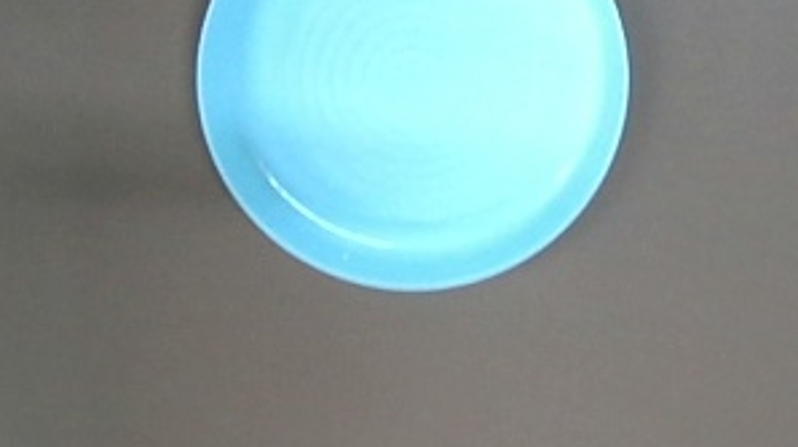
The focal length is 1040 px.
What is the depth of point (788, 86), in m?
0.465
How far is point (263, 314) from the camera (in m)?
0.500
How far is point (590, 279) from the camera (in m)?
0.498
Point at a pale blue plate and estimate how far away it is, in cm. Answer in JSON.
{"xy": [411, 78], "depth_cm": 45.8}
